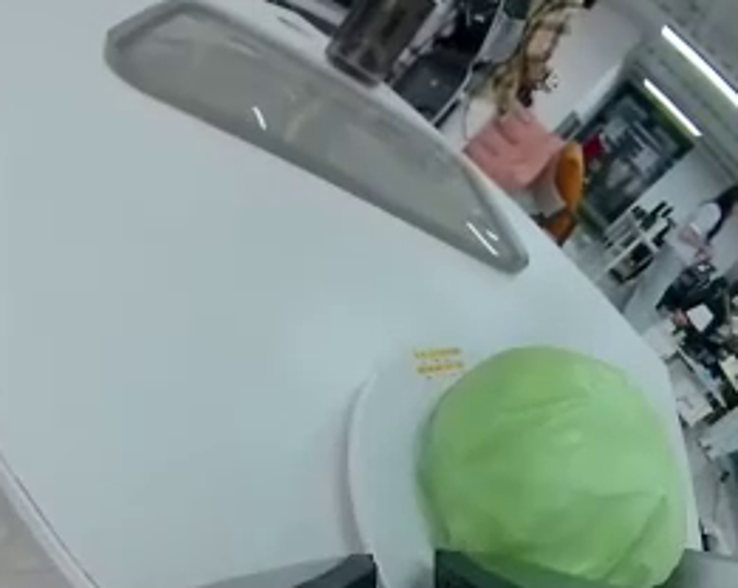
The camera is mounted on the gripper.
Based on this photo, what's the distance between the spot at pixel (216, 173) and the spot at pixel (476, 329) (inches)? about 6.6 inches
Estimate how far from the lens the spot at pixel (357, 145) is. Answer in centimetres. about 34.0 centimetres
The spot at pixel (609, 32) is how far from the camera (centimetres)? about 435.1 centimetres
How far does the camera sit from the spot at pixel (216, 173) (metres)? about 0.208 metres
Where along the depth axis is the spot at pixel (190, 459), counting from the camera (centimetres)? about 10.9 centimetres
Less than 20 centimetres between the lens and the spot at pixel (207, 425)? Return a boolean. true
